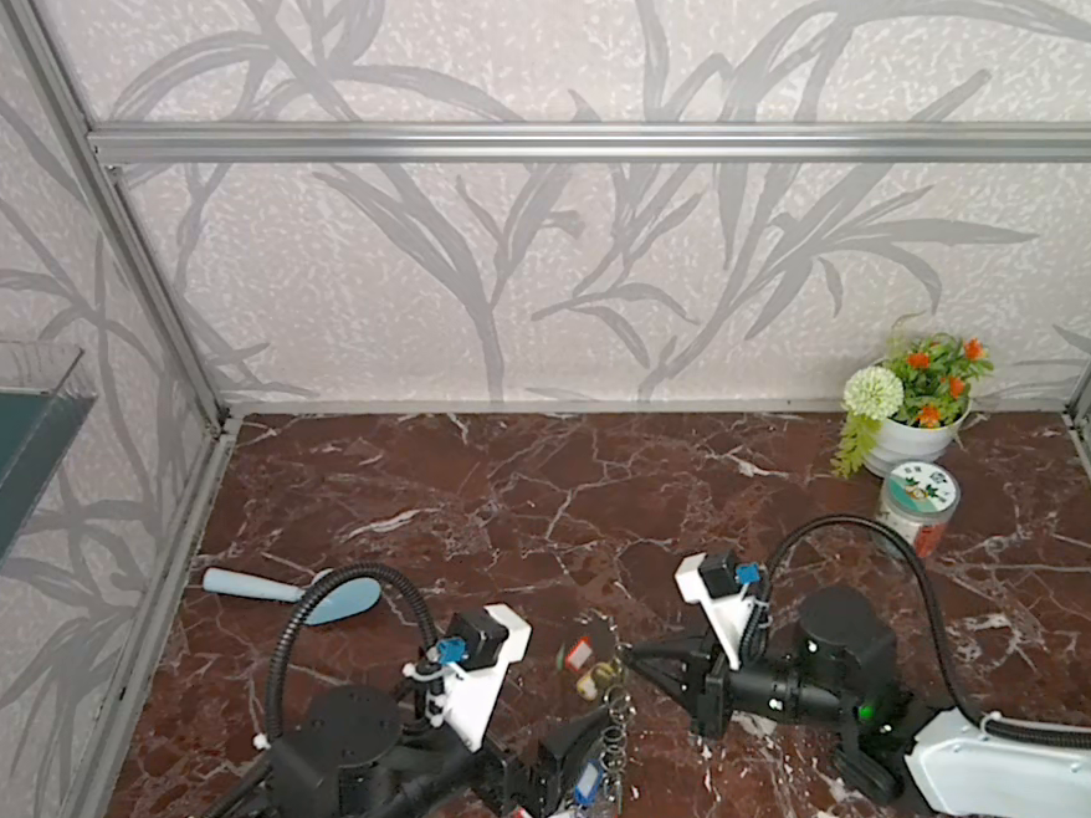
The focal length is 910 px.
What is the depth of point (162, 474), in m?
1.17
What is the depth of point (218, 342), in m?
1.20
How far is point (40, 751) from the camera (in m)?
0.92
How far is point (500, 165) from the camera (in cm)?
101.7
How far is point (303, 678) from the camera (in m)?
0.99
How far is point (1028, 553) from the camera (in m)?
1.10
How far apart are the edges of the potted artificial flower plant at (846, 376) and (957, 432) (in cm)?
14.8
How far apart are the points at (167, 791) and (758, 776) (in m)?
0.59
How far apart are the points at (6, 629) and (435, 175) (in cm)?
63.3
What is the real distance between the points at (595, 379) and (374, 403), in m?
0.31
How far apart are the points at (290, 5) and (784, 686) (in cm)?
78.5
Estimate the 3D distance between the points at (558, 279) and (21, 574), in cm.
66.1
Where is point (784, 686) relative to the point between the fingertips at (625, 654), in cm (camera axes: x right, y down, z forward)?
12.7, 1.4, -6.8
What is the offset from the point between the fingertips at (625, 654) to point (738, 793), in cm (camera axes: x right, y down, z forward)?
11.4, 15.6, 10.1
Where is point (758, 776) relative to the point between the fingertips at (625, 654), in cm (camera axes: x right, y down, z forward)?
13.5, 14.2, 11.0
